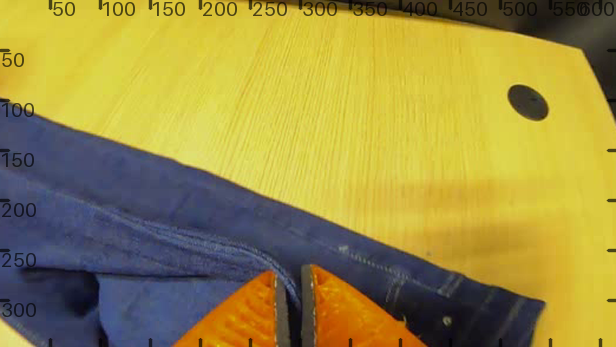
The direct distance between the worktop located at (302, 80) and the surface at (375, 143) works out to 11 centimeters.
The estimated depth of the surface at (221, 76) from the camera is 39 centimeters.
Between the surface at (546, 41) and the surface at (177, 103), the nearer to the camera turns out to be the surface at (177, 103).
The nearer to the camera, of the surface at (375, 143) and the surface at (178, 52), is the surface at (375, 143).
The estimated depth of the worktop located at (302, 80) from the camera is 38 centimeters.
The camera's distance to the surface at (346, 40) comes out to 42 centimeters.
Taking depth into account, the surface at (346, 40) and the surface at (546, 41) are 31 centimeters apart.
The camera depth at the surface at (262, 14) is 44 centimeters.
